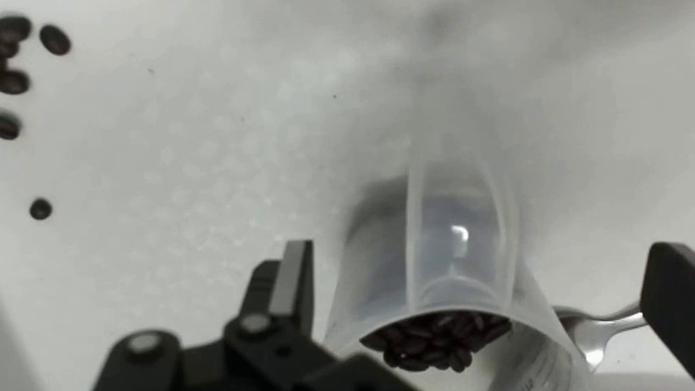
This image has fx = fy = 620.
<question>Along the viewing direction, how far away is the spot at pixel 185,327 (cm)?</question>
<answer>approximately 27 cm</answer>
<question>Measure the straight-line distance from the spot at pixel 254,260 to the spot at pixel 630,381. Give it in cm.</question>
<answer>approximately 18 cm</answer>
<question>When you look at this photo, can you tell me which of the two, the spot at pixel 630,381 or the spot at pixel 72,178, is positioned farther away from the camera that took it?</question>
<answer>the spot at pixel 630,381</answer>
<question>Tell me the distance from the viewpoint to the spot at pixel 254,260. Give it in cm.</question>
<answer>approximately 26 cm</answer>
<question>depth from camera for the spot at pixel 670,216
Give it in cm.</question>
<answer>approximately 24 cm</answer>
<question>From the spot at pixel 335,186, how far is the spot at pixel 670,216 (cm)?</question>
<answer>approximately 13 cm</answer>
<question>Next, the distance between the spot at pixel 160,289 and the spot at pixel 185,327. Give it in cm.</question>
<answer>approximately 2 cm</answer>
